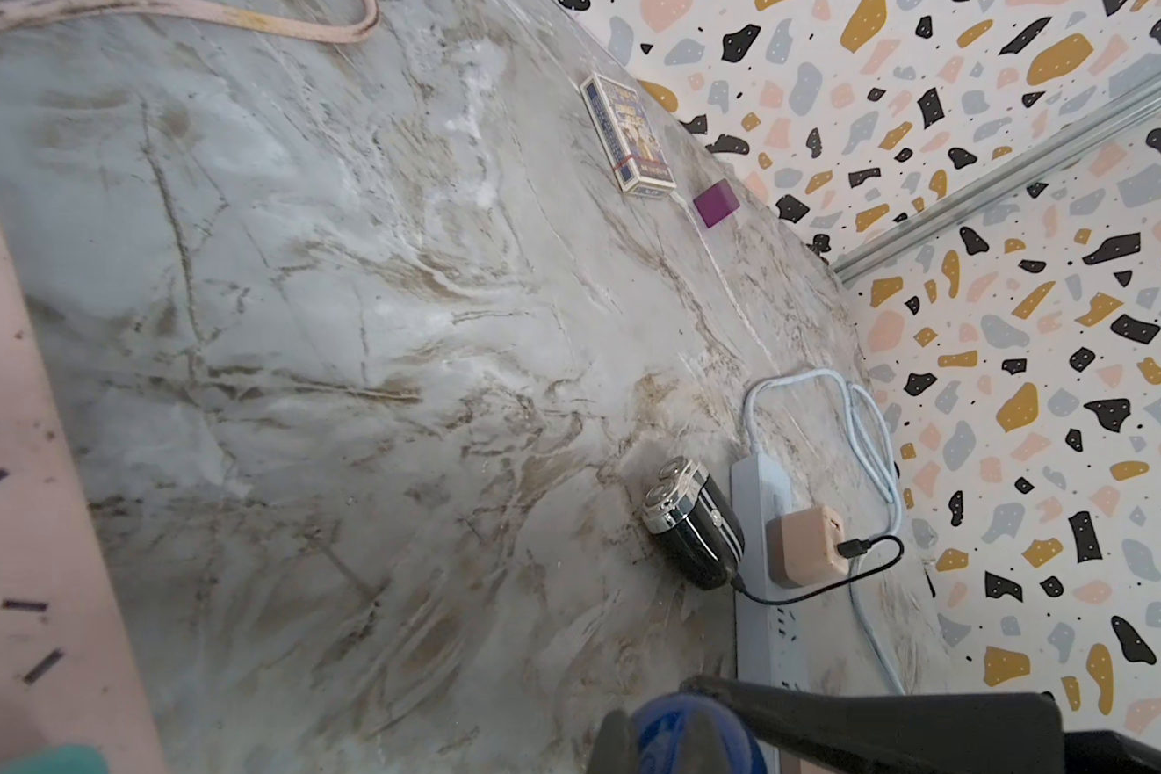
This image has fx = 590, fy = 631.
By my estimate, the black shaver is 336 millimetres from the camera.
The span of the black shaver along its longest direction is 74 millimetres.
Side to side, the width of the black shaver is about 49 millimetres.
